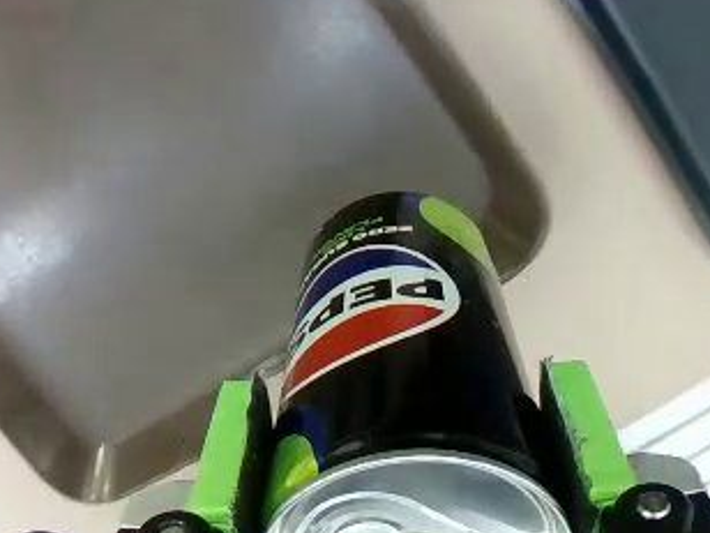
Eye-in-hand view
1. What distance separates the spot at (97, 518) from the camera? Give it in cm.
45
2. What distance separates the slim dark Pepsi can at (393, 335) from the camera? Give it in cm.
14
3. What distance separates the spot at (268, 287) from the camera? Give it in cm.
38
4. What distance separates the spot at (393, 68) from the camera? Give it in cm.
33
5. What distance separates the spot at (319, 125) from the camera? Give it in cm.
34
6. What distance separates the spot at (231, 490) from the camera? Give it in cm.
12
